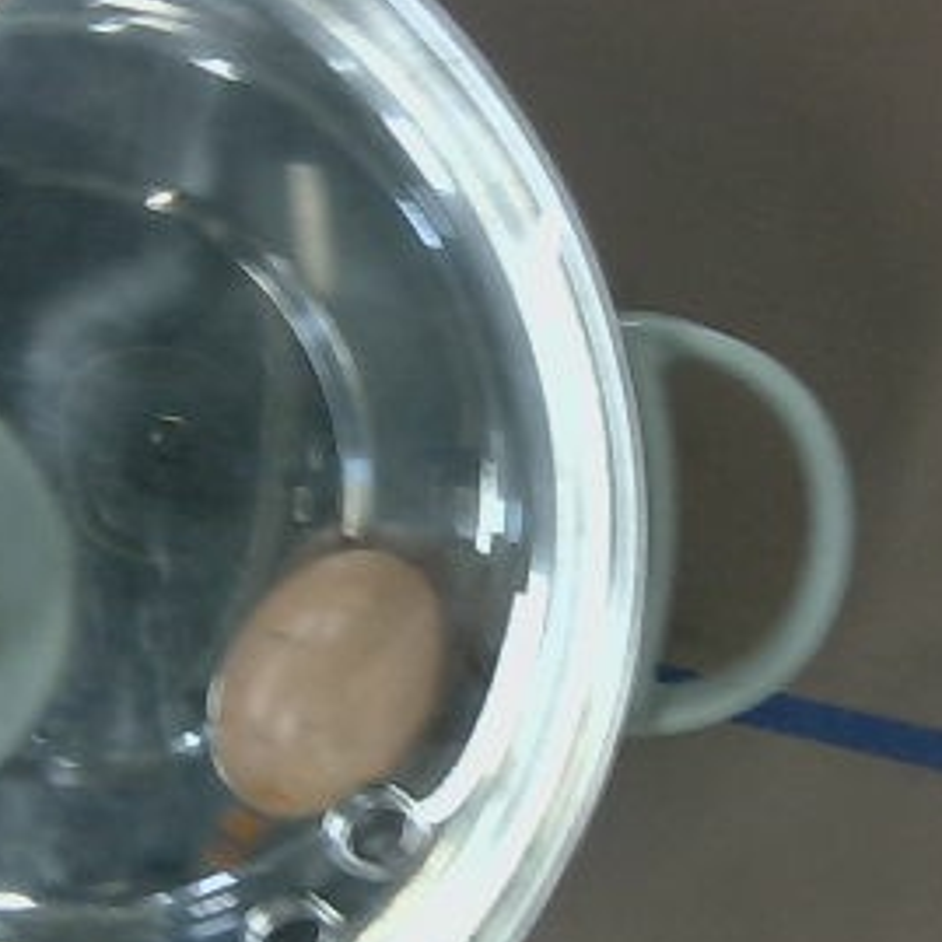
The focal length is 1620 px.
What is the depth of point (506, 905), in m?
0.275
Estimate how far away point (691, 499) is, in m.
0.386
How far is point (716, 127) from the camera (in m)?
0.374
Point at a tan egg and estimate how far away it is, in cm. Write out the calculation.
Position in the image: (330, 681)
Endpoints: (249, 805), (408, 566)
Apparent size = sqrt((408 - 249)^2 + (805 - 566)^2) = 287 px
Actual size ≈ 5.5 cm
Distance = focal length * actual size / apparent size = 1620 * 5.5 / 287 = 31.0 cm
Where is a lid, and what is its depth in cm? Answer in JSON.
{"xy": [33, 523], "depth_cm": 22.9}
